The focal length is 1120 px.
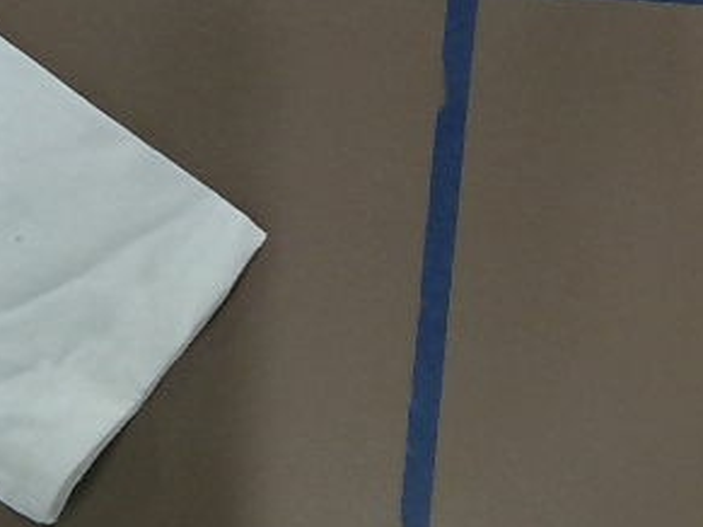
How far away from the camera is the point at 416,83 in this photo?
0.366 metres

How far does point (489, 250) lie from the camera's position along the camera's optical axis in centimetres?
36.8

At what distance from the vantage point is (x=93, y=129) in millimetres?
367

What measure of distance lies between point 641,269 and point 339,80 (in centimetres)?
11.6

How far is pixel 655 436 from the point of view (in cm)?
37.0

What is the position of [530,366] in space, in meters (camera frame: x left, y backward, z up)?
(-0.058, -0.369, -0.033)

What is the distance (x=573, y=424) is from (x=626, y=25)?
131mm

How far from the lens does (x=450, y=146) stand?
0.367m

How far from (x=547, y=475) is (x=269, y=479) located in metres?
0.091

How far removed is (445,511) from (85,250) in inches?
5.77

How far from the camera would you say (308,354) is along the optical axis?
1.215 ft

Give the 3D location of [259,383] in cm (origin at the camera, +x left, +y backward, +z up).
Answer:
(3.1, -37.1, -4.0)

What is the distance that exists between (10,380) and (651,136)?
0.225m

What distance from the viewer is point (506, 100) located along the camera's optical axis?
366 millimetres

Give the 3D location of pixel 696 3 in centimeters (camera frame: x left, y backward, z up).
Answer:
(-11.1, -36.4, 8.4)

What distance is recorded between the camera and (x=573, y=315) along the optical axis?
14.51 inches

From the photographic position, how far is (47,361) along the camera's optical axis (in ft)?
1.212

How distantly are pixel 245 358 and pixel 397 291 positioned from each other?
55 millimetres
